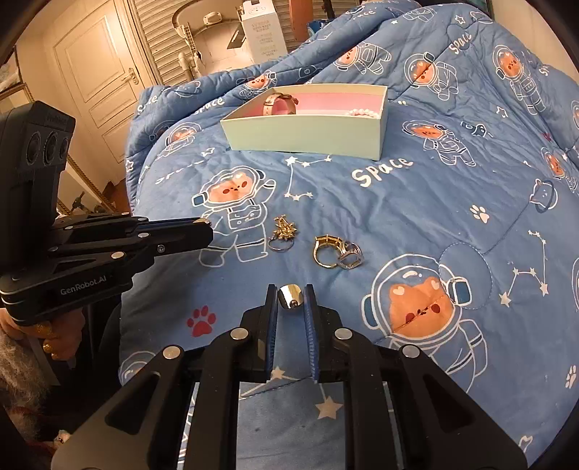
What's the range from the camera to the point at <175, 159>?
=> 0.302 m
Could you work out the distance between the point at <164, 202> and the point at <329, 377>?
=> 0.244 m
depth from camera for the point at <268, 318>
=> 0.090 m
Distance of the point at <268, 318> relative to the point at <258, 298>?
=> 0.049 m
Compare the point at <164, 202> with the point at <258, 298>: which one is closer to the camera?
=> the point at <258, 298>
Less than 0.04 m between the lens and the point at <329, 377>?
=> no
